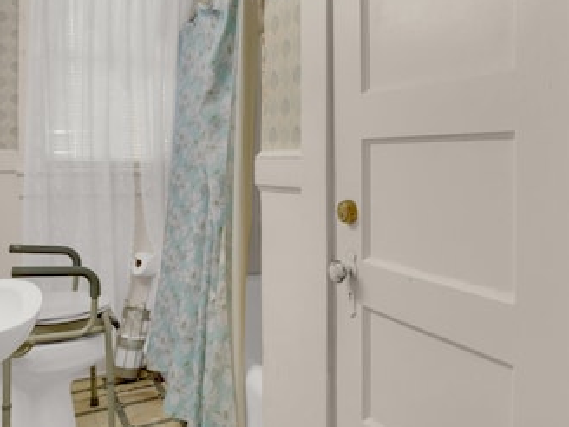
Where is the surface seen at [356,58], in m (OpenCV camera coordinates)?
(0.17, -0.37, 1.17)

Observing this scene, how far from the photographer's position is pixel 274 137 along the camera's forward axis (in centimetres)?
159

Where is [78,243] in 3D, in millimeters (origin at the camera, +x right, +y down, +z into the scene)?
(-1054, 141, 2758)

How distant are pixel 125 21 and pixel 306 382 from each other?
216 cm

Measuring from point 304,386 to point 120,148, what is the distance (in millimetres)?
1825

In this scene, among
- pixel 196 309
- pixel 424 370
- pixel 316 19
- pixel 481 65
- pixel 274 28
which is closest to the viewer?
pixel 481 65

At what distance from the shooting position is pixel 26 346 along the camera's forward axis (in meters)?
2.00

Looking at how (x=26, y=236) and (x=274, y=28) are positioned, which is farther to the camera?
(x=26, y=236)

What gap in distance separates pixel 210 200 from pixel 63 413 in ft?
3.54

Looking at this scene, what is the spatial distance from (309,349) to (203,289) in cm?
79

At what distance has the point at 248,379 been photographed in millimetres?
2008

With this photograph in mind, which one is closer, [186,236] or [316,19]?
[316,19]

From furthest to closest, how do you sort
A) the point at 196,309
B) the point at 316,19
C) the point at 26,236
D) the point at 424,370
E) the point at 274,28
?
the point at 26,236 → the point at 196,309 → the point at 274,28 → the point at 316,19 → the point at 424,370

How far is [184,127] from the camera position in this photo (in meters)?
2.52

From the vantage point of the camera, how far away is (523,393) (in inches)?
33.8

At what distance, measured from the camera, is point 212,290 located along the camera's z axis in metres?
2.05

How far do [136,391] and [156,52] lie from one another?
1.77 metres

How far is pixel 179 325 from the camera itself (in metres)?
2.32

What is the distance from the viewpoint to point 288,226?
1.52 meters

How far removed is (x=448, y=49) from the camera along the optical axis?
944 millimetres

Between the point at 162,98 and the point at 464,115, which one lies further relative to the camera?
the point at 162,98

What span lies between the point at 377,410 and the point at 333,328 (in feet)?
0.71

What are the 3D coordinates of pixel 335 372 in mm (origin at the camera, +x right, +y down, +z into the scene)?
(134, 395, 1348)
